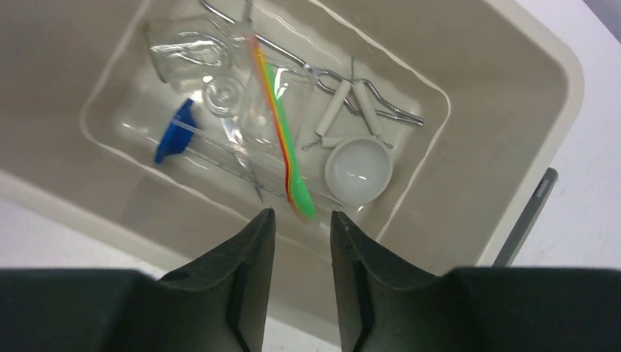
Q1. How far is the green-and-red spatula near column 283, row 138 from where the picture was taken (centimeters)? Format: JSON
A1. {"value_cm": 29.1}

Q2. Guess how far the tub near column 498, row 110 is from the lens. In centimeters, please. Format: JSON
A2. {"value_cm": 22.8}

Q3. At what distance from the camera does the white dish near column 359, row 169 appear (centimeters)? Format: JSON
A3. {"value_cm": 31.3}

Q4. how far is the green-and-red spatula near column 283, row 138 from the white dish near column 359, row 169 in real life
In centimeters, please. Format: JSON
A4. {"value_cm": 8.1}

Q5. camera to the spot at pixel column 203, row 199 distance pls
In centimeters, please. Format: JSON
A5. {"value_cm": 28.7}

